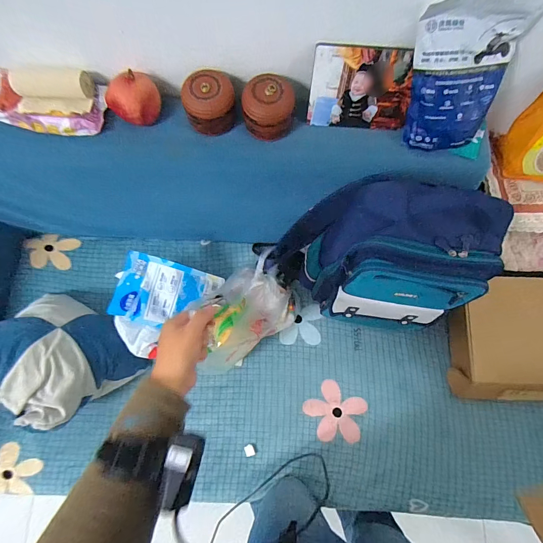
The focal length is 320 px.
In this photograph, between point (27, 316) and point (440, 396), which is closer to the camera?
point (27, 316)

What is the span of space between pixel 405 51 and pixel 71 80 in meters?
0.650

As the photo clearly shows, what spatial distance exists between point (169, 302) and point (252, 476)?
46.8 centimetres

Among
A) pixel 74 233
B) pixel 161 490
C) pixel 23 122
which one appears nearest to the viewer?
pixel 161 490

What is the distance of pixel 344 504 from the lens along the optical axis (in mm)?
748

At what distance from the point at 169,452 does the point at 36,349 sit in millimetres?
510

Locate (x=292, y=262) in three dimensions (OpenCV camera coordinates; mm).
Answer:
(59, -24, 879)

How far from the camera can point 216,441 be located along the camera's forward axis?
0.787 metres

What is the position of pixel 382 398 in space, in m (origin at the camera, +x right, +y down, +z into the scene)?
(0.285, 0.324, 0.816)

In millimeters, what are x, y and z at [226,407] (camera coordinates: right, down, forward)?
(-114, 344, 809)

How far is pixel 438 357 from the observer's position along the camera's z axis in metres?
0.831

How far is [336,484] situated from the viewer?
0.760 meters

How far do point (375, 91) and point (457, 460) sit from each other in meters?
0.862

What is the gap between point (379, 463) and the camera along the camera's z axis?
780mm

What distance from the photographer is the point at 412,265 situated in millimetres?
552

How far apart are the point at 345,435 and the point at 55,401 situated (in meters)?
0.656

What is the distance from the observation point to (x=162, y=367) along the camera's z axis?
36.4 cm

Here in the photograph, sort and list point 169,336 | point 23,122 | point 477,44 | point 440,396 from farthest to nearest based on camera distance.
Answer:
point 440,396, point 23,122, point 477,44, point 169,336

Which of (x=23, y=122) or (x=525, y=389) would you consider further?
(x=525, y=389)

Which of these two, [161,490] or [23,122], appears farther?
[23,122]

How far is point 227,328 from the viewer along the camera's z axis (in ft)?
2.502

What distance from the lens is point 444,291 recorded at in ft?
1.926

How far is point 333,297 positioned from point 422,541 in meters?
1.042
